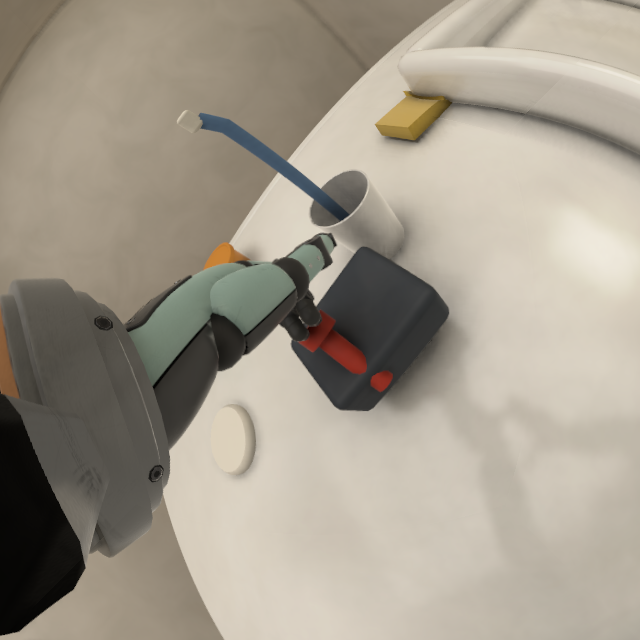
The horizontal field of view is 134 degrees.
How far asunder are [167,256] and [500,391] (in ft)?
7.19

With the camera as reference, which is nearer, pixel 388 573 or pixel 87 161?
pixel 388 573

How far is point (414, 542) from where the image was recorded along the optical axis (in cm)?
17.3

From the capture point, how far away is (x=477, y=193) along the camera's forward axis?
231 mm

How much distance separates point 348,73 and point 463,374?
2.56 m

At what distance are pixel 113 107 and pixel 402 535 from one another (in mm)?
2253

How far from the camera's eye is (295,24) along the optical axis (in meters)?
1.18

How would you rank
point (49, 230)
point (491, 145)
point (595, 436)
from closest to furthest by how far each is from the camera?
point (595, 436), point (491, 145), point (49, 230)

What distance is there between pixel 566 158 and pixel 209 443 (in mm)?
632

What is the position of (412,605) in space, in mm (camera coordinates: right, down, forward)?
(86, 265, 143)

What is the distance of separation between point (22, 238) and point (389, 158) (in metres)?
2.36

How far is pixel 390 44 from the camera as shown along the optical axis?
3.971ft

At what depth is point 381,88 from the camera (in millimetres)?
400

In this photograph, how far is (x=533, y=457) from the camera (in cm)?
14.2

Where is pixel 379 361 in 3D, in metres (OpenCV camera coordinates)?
(0.040, 0.028, 0.177)

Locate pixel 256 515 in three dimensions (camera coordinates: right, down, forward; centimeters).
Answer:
(-8.5, 26.3, 29.5)

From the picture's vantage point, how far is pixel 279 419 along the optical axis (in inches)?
12.58

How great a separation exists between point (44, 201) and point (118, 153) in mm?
642

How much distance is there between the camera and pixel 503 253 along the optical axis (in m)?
0.20

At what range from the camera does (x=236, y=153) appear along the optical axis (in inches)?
66.09

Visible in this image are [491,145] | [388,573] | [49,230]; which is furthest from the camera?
[49,230]

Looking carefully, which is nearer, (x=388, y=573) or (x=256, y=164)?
(x=388, y=573)

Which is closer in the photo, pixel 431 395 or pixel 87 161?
pixel 431 395
